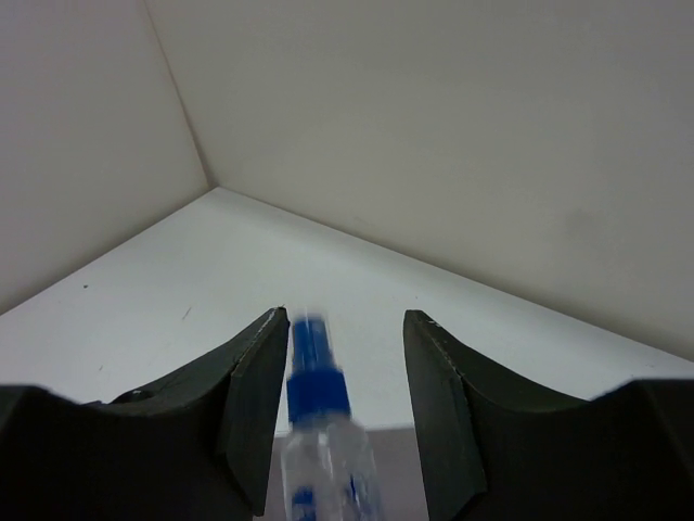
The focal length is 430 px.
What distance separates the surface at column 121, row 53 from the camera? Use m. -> That's 0.489 meters.
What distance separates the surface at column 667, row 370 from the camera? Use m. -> That's 0.317 meters.
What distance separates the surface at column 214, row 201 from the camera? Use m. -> That's 0.616 meters.
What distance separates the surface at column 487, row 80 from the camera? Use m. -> That's 0.298 meters.
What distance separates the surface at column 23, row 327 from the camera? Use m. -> That's 0.454 meters.
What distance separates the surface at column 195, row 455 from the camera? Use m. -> That's 0.063 meters.
